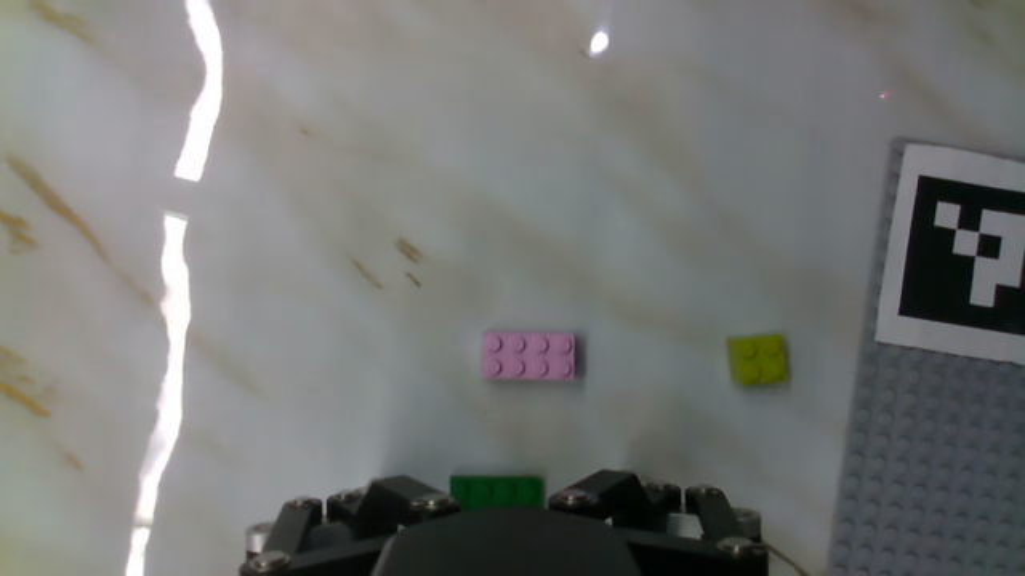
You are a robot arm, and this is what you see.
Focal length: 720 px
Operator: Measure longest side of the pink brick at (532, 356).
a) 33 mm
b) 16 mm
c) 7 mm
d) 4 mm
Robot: a
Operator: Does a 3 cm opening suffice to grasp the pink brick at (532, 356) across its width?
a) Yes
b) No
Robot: a
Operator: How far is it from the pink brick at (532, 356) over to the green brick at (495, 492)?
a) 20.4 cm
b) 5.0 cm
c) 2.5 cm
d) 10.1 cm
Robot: b
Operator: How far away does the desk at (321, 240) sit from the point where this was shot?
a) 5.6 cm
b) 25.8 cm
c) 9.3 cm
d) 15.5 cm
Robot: b
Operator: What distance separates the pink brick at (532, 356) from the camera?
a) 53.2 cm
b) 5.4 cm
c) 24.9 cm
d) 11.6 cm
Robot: c
